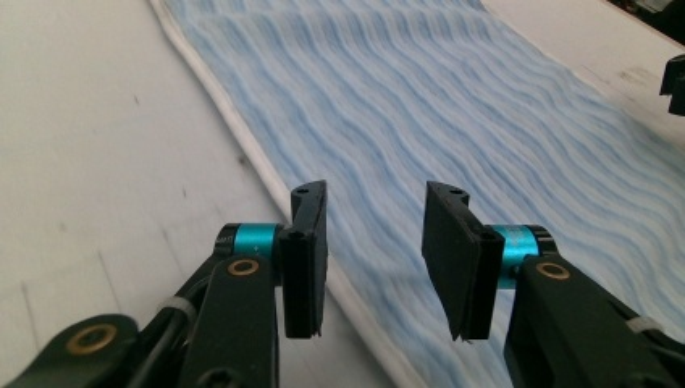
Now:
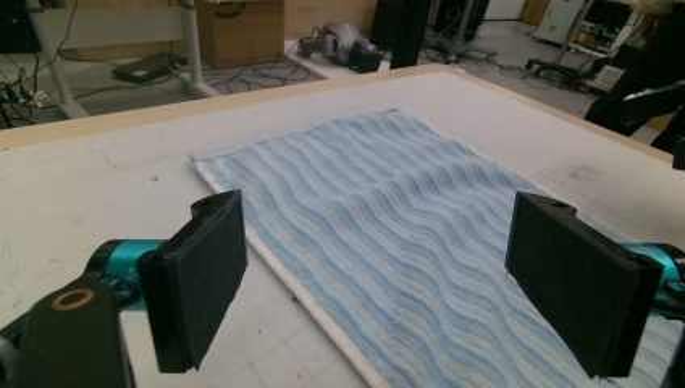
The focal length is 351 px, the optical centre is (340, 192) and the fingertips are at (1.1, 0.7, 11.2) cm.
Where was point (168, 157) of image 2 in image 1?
out of view
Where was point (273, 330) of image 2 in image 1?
[207, 193]
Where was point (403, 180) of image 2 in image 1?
[389, 13]
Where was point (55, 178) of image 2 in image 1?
out of view
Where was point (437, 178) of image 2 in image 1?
[432, 23]
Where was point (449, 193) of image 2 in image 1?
[444, 43]
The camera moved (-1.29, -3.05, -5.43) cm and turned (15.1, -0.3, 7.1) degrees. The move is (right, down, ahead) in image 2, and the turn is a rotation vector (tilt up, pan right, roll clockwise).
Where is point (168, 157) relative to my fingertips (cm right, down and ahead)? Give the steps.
Match in image 1: out of view, so can't triangulate
Depth ≈ 29.5 cm
Right of the camera ≈ -14.6 cm
Down from the camera ≈ -3.0 cm
From the fingertips = (right, down, depth) - fingertips = (-14.6, -3.0, 29.5) - (1.1, 0.7, 11.2) = (-15.7, -3.7, 18.3) cm
Between the fingers? no
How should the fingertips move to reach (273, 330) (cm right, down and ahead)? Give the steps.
Match in image 1: (207, 193)
Lens distortion: small
With the camera's turn undone = (207, 193) rotated by (-15.1, 0.3, -7.1) degrees = (211, 305)
Parallax in x = 211 - 273 = -62 px
Pixels from centre = 211 - 340 = -129 px
Depth = (focal length · move right - pixels from centre · move ahead) / parallax = (351 · (-1.29) - (-129) · (-5.43)) / (-62) = (-452.79 - 700.47) / (-62) = -1153.26 / (-62) = 18.6 cm
Right of the camera = (x - centre x) · depth / focal length = (273 - 340) · 18.6 / 351 = -3.6 cm
Down from the camera = (y - centre y) · depth / focal length = (330 - 192) · 18.6 / 351 = 7.3 cm
From the fingertips = (right, down, depth) - fingertips = (-3.6, 7.3, 18.6) - (1.1, 0.7, 11.2) = (-4.7, 6.6, 7.4) cm
Between the fingers? no
